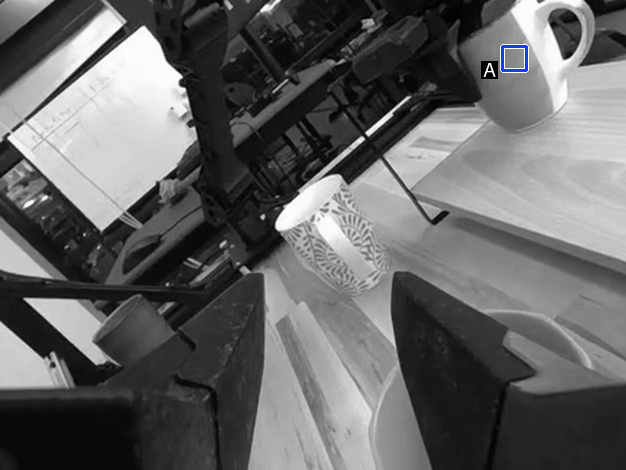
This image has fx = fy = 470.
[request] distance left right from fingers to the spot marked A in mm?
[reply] Right: 175 mm.
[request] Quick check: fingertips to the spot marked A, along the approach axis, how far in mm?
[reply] Around 312 mm.
